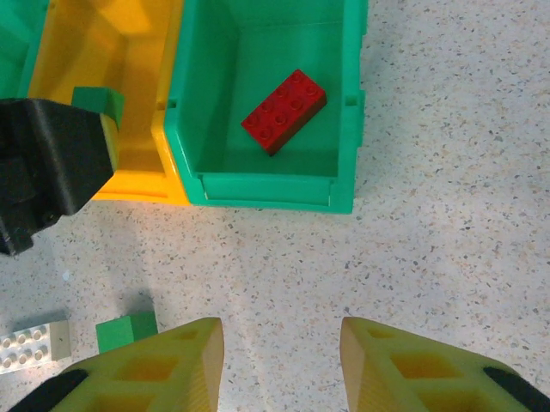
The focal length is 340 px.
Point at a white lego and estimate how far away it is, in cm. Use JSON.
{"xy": [34, 346], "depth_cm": 27.9}
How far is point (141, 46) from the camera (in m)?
0.33
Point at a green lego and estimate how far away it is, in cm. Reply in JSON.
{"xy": [127, 330], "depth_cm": 24.9}
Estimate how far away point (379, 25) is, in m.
0.28
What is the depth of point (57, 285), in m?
0.31
